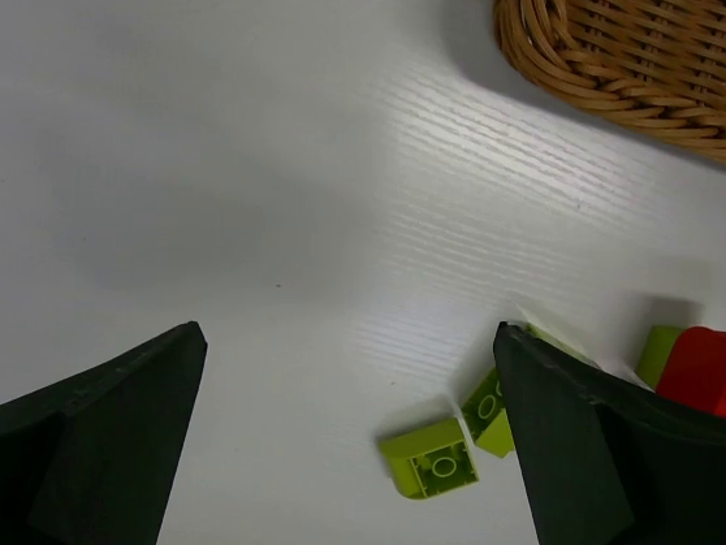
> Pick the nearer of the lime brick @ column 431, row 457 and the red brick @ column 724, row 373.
the red brick
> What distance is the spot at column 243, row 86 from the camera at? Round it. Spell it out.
nine inches
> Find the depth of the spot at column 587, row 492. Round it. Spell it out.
three inches
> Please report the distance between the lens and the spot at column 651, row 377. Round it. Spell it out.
eleven inches
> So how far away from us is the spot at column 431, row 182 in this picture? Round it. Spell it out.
nine inches
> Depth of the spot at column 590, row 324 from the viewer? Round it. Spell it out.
eleven inches
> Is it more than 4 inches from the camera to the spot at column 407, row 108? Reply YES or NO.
YES
